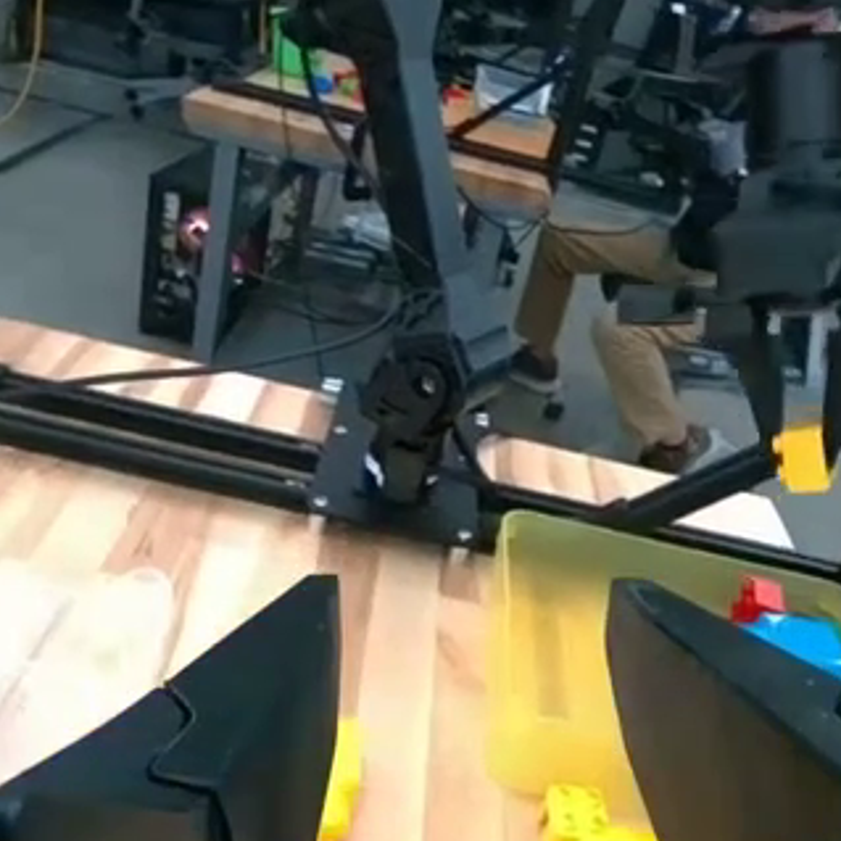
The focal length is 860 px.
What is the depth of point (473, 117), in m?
2.013
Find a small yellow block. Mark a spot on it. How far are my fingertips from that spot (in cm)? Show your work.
Where the fingertips would meet: pixel (485, 621), depth ≈ 11.0 cm
Small yellow block: pixel (802, 460), depth ≈ 43.1 cm
Ahead = object depth − fingertip depth = 43.1 − 11.0 = 32.1 cm
Right of the fingertips ≈ 19.1 cm
Down from the fingertips ≈ -2.5 cm
Distance = √(ahead² + right² + down²) = √(32.1² + 19.1² + (-2.5)²) = 37.4 cm
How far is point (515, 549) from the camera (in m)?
0.597
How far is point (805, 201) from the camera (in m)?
0.391
